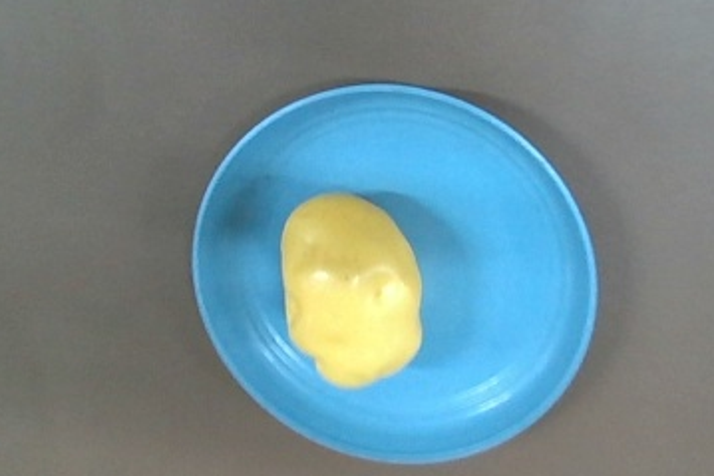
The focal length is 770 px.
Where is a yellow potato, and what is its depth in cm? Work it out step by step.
Location: (351, 289)
Edges: (352, 196), (352, 387)
Size in pixels = 387 - 196 = 191 px
True size ≈ 8.8 cm
Depth = focal length * true size / size in pixels = 770 * 8.8 / 191 = 35.5 cm
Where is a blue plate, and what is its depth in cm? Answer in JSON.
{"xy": [543, 335], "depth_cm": 37.3}
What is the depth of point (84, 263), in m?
0.422
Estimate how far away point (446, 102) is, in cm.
34.2
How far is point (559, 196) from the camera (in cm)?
34.6
